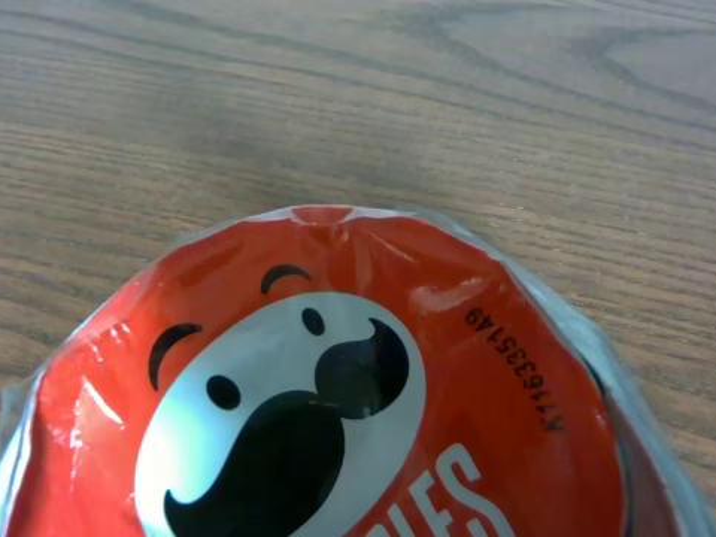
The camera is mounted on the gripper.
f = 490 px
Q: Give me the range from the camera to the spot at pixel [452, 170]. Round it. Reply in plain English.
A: I'd estimate 8 inches.
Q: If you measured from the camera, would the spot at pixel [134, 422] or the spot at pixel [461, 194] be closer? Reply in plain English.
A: Closer: the spot at pixel [134, 422]
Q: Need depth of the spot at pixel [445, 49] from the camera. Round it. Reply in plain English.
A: It's about 10 inches away.
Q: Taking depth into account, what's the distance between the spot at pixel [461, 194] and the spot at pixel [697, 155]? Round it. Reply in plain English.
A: Approximately 4 inches.
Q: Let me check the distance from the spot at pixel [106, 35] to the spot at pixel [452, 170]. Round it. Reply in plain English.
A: Roughly 7 inches.
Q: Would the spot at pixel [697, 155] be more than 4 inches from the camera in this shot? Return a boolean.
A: True
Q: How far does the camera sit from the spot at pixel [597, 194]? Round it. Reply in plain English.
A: It's about 8 inches away.
